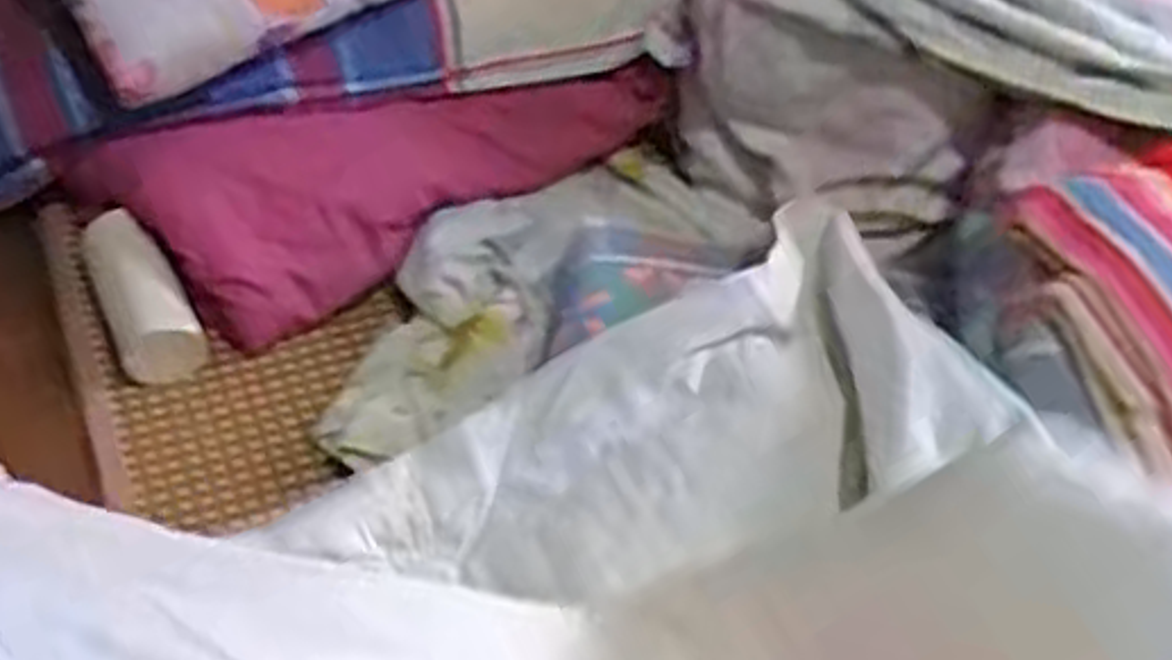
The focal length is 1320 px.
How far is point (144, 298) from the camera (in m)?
0.92
